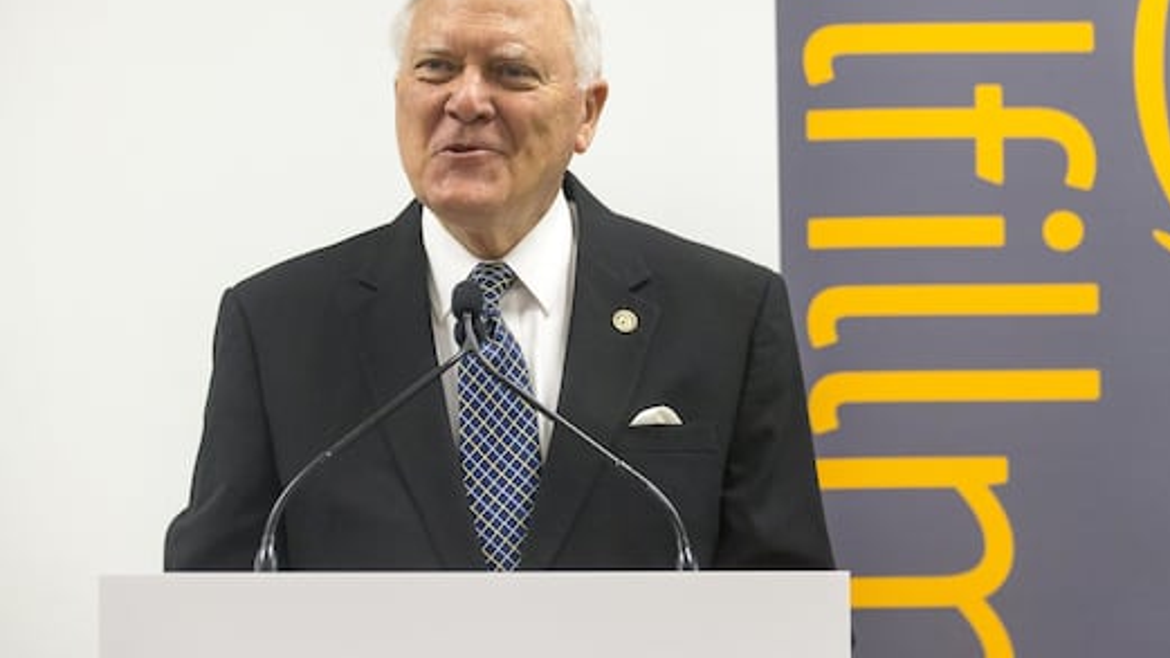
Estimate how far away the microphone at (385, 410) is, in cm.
406.5
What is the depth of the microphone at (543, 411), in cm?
406.4
